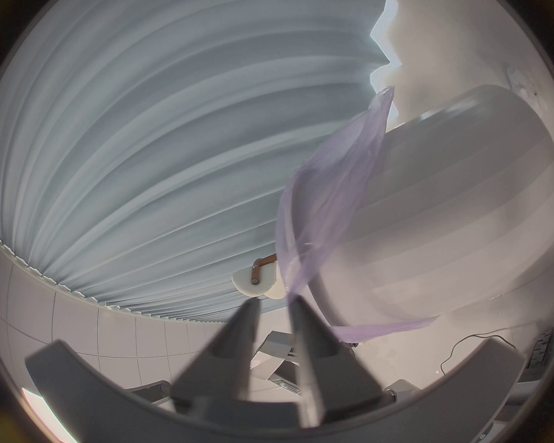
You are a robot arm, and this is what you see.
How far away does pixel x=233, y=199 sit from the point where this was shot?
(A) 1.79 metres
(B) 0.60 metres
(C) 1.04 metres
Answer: (B) 0.60 metres
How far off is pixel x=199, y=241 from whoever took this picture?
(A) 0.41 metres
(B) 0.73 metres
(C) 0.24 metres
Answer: (B) 0.73 metres
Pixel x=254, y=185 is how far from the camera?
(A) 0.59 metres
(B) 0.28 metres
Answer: (A) 0.59 metres
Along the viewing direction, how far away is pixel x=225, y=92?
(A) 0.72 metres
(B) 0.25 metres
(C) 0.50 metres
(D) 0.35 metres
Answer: (D) 0.35 metres
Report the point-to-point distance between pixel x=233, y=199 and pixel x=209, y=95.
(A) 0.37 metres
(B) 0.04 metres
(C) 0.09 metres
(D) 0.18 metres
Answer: (A) 0.37 metres
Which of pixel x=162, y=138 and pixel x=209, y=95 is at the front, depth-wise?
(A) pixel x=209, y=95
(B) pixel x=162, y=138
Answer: (A) pixel x=209, y=95
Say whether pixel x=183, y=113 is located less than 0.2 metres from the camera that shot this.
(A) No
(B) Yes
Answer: (A) No
